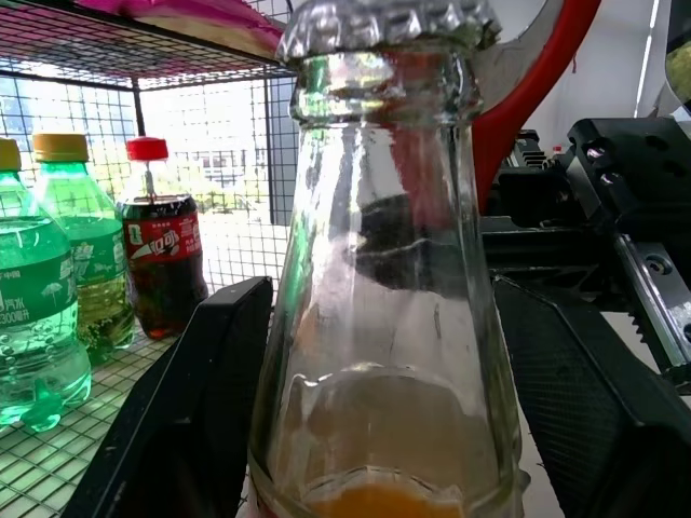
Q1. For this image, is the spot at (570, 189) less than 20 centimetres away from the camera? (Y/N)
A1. Y

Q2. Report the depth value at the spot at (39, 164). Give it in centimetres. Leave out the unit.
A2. 27.0

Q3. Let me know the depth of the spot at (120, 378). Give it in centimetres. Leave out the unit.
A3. 29.3

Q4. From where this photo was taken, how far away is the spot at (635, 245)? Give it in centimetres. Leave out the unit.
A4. 11.3

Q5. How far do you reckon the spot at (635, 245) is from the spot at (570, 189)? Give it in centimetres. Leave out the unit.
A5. 2.8

